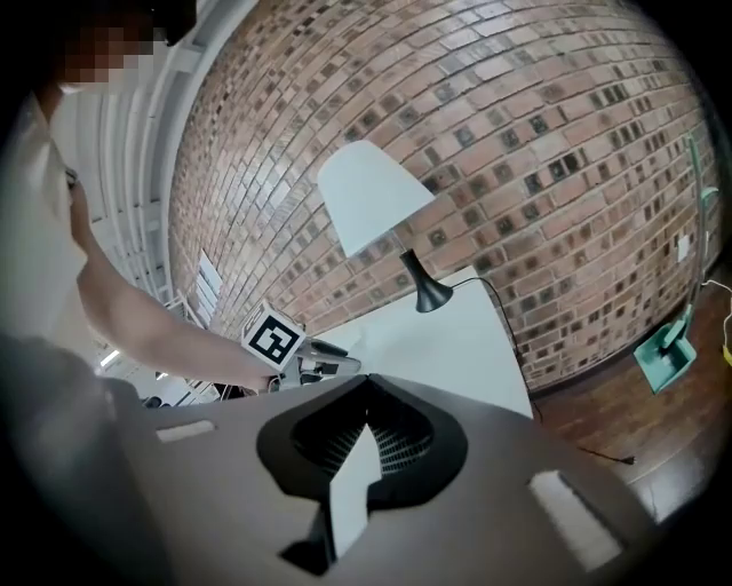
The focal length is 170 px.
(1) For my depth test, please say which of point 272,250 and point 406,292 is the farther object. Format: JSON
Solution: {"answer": "point 272,250"}
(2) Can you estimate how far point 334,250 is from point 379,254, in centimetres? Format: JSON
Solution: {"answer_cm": 15.3}
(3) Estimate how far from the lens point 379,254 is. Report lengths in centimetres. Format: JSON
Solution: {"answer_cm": 50.7}
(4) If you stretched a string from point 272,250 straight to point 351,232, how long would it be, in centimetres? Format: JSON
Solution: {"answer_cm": 51.5}
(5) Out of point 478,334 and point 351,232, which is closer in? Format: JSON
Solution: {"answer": "point 478,334"}
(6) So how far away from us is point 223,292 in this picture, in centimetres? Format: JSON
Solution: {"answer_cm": 101.0}
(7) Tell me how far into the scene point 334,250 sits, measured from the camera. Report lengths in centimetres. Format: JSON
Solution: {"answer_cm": 55.4}
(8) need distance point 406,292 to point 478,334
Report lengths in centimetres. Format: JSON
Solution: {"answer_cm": 32.0}
